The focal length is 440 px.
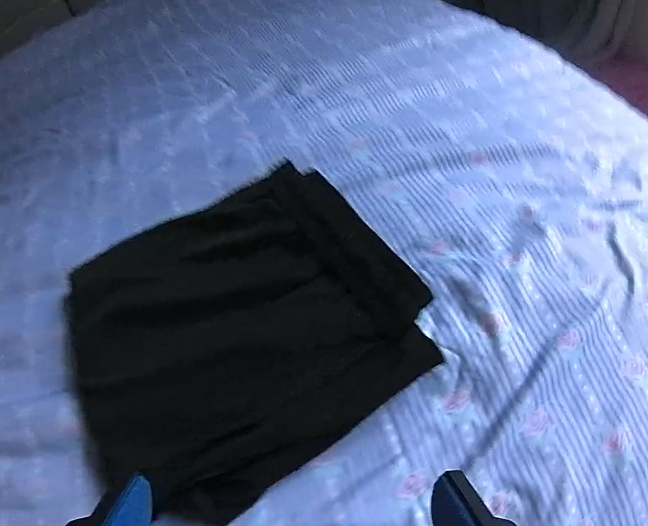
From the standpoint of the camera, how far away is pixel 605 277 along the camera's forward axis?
33.4cm

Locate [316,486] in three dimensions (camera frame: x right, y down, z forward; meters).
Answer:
(-0.004, 0.155, 0.277)

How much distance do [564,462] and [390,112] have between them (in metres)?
0.43

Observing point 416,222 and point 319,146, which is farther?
point 319,146

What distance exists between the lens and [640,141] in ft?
1.49

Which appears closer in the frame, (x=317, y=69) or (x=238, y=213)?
(x=238, y=213)

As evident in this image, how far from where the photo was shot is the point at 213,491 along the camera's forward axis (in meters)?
0.27

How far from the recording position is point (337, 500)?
0.27m

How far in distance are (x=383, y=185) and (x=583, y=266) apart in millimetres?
210

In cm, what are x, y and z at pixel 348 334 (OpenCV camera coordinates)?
(1.8, 5.2, 31.6)

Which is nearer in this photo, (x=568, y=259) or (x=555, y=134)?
(x=568, y=259)

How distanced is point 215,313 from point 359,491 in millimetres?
179

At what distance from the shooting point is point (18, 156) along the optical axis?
0.72 m

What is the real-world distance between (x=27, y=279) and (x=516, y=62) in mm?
764

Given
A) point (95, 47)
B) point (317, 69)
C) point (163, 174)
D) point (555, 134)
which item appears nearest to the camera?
point (555, 134)

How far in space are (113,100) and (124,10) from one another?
0.63 m

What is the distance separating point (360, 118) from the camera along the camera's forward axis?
524 mm

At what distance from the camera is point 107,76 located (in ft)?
2.81

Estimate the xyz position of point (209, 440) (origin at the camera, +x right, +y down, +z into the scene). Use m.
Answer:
(-0.081, 0.124, 0.281)

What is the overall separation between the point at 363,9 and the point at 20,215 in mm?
761

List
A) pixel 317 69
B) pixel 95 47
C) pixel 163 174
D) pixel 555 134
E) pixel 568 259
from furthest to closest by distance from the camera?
pixel 95 47 > pixel 317 69 > pixel 163 174 > pixel 555 134 > pixel 568 259

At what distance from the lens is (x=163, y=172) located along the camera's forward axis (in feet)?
1.74

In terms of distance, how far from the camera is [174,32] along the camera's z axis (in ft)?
3.06
